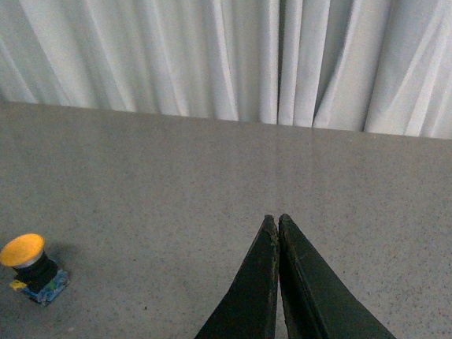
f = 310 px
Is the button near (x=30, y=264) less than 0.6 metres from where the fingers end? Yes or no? Yes.
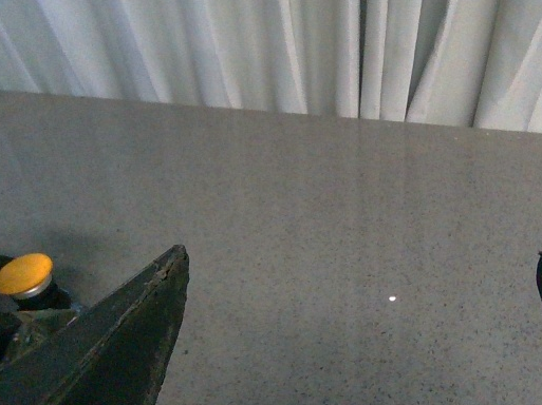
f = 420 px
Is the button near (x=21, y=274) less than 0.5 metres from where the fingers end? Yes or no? Yes.
